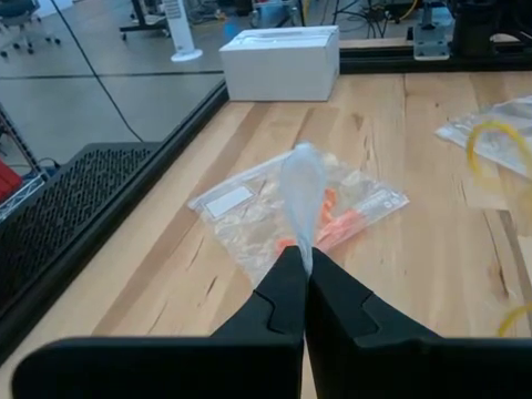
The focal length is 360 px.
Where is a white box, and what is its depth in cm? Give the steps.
Position in the image: (280, 61)
Endpoints: (279, 29), (279, 100)
Span in the image = 100 - 29 = 71 px
True span ≈ 10.7 cm
Distance = focal length · true span / span in the image = 360 · 10.7 / 71 = 54.3 cm
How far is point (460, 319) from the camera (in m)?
0.240
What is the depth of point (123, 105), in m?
2.580
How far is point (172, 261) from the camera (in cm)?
31.8
